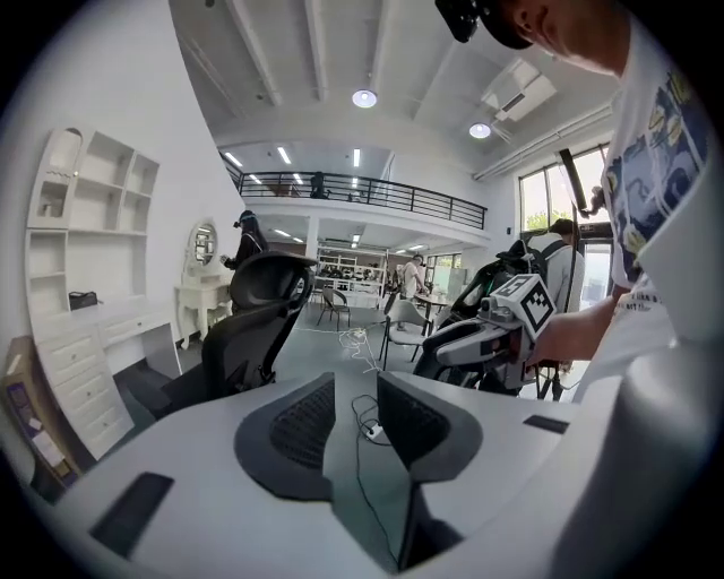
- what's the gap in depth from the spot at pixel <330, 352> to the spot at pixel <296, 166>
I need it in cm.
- 384 cm
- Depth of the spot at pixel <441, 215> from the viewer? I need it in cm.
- 463 cm
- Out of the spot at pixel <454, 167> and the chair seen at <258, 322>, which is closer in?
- The chair seen at <258, 322>
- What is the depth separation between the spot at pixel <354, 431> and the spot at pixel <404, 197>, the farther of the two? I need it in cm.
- 354 cm
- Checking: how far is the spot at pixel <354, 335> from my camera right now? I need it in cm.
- 274 cm
